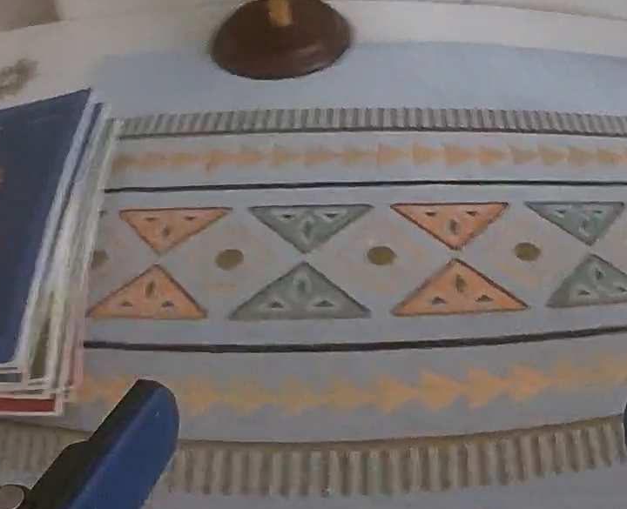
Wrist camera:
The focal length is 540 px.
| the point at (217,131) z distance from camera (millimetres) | 429 |
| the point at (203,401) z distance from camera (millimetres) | 296 |
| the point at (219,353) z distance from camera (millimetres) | 314 |
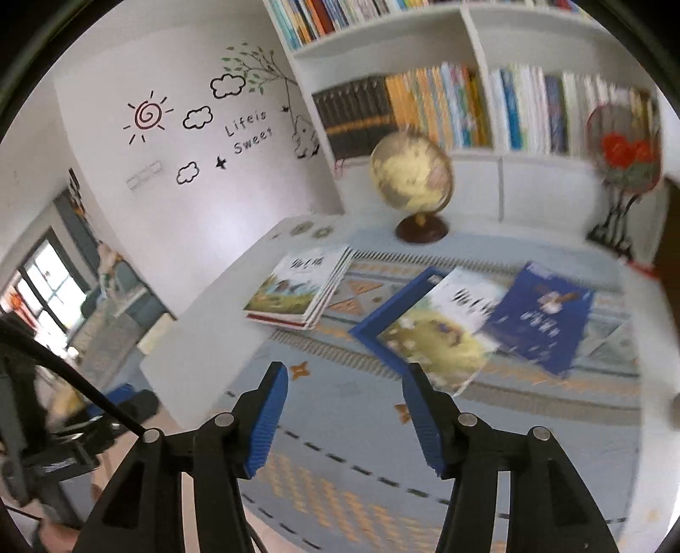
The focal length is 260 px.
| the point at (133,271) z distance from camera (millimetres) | 1341 |
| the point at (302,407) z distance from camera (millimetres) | 383 |
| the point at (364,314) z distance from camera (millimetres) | 493 |
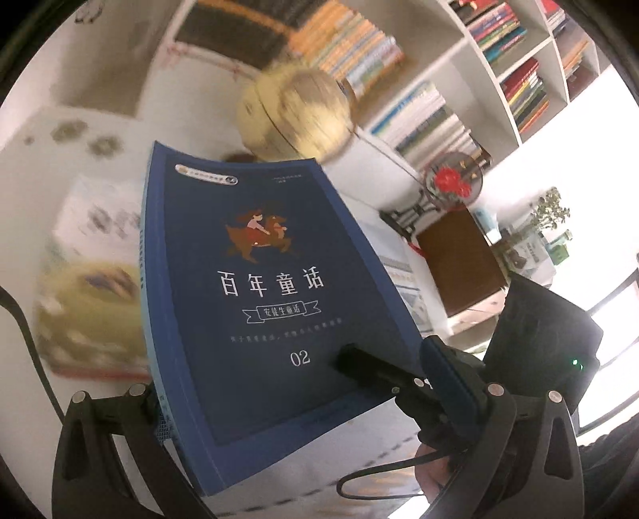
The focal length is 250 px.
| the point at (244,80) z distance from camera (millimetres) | 363 |
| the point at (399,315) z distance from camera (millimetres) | 164 |
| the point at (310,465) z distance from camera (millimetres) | 246 |
